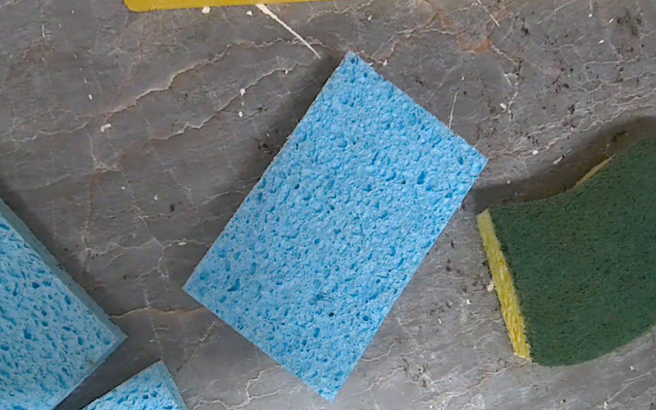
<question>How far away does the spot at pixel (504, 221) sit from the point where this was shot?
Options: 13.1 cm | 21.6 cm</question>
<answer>21.6 cm</answer>
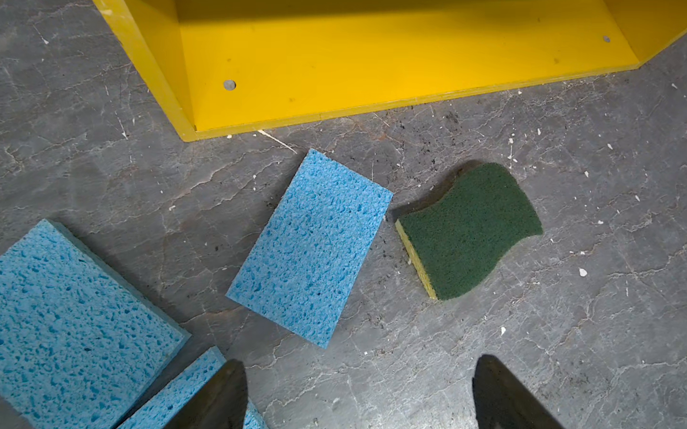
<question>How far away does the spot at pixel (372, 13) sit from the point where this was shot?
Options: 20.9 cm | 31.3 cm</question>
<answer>31.3 cm</answer>
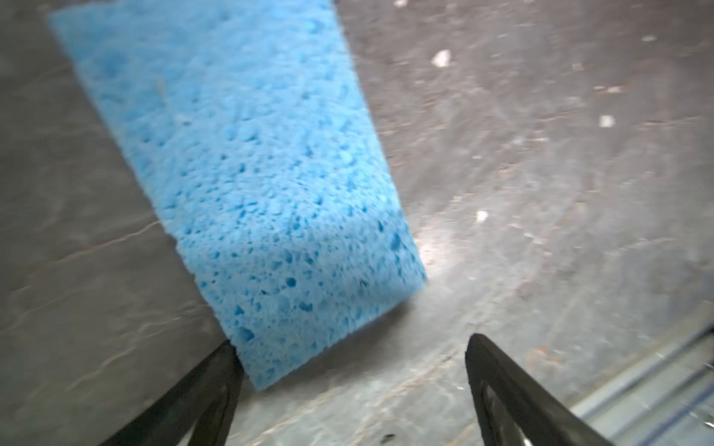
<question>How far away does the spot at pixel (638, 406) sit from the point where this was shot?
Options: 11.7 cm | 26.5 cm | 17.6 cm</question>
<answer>17.6 cm</answer>
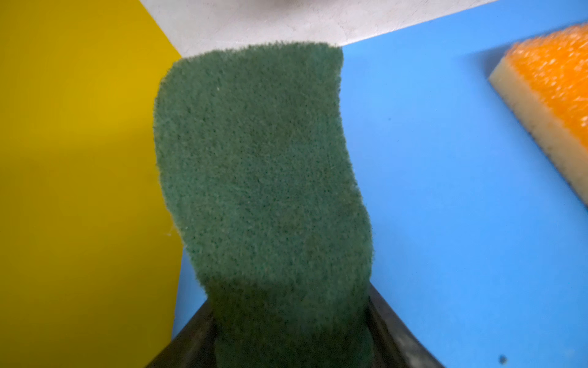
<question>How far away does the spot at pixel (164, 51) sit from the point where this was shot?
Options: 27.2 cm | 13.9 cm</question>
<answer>13.9 cm</answer>
